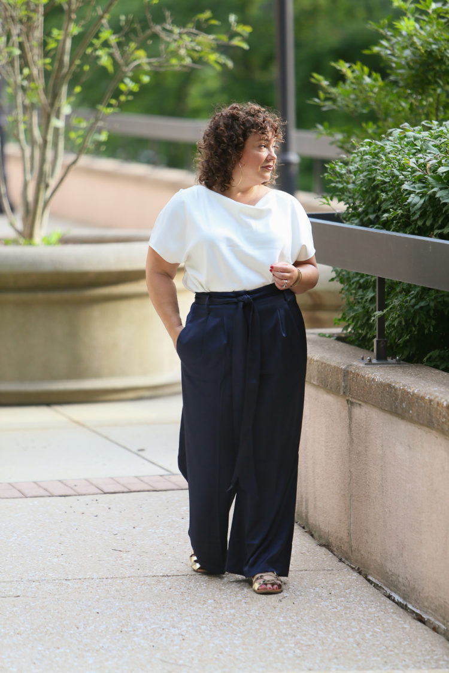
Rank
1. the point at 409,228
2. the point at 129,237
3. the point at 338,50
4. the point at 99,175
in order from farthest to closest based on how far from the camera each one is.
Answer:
the point at 338,50
the point at 99,175
the point at 129,237
the point at 409,228

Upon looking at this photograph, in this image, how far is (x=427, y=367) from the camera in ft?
20.5

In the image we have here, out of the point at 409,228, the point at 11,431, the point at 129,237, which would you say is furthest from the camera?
the point at 129,237

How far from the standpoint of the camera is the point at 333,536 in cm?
679

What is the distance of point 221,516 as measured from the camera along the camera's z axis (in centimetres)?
608

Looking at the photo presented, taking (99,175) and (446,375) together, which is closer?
(446,375)

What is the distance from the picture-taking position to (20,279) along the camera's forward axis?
1094 cm

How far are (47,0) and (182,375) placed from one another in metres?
6.24

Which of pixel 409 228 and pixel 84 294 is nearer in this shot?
pixel 409 228

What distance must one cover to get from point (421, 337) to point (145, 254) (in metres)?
4.82

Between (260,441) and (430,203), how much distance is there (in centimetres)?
112

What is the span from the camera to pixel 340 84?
31.1 feet

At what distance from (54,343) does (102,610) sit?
18.4 ft

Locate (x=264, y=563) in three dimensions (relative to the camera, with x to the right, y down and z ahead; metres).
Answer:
(0.15, 0.83, 6.00)

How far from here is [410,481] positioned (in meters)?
5.68

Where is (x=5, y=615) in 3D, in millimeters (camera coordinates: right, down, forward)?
(-749, 955, 5593)

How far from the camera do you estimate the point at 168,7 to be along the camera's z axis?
40.9m

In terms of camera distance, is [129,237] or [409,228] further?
[129,237]

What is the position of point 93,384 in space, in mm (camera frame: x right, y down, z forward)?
(-905, 330, 11271)

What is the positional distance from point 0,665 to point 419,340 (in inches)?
96.5

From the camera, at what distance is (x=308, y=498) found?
23.7 feet

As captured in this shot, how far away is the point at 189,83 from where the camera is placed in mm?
45110

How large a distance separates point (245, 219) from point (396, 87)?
151 inches
